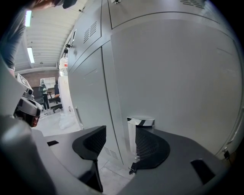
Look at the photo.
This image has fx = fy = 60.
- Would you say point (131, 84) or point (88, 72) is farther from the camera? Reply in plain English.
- Point (88, 72) is deeper.
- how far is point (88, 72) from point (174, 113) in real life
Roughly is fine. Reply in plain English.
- Roughly 19 cm.
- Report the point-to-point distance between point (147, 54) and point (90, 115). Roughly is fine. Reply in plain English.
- 21 cm
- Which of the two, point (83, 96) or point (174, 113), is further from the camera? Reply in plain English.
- Point (83, 96).
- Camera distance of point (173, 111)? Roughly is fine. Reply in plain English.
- Roughly 6 cm.
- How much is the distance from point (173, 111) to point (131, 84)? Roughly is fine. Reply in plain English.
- Close to 7 cm.
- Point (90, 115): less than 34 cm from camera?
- yes
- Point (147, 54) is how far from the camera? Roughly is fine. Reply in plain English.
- 6 cm, roughly.
